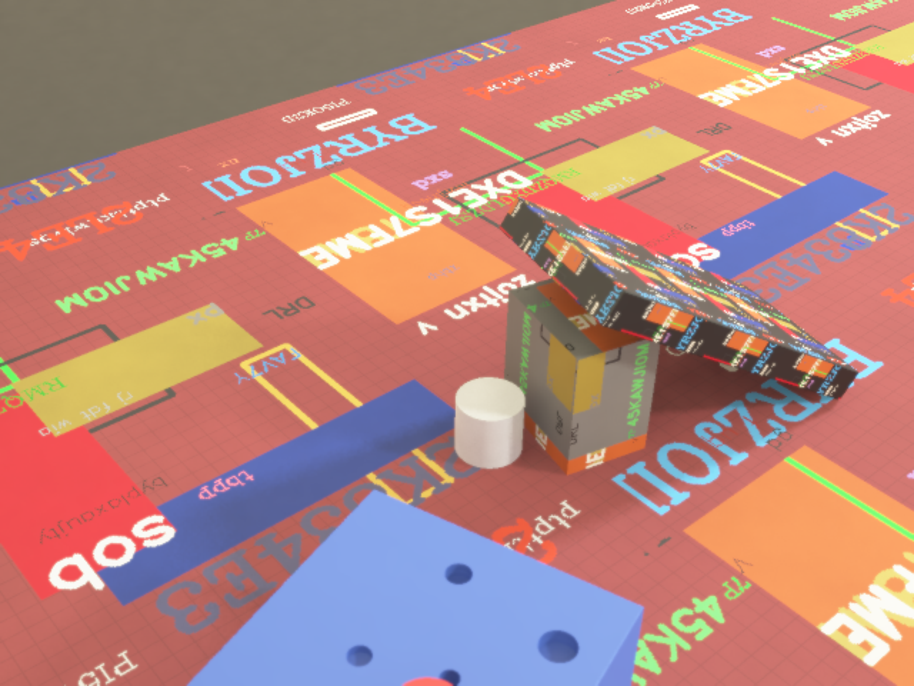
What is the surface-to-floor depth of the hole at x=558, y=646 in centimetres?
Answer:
0.6
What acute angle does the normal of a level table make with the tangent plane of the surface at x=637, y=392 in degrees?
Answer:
0
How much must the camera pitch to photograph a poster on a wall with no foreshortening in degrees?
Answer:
36
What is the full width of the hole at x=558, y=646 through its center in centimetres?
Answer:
1.3
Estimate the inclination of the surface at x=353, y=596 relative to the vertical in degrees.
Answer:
90
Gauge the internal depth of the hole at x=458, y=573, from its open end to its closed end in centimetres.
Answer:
0.6
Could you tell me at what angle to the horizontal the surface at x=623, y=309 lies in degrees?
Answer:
89
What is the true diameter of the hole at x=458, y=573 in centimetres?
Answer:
0.9
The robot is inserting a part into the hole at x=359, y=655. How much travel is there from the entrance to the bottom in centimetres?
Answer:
0.3
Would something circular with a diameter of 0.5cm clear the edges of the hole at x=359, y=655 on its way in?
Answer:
yes
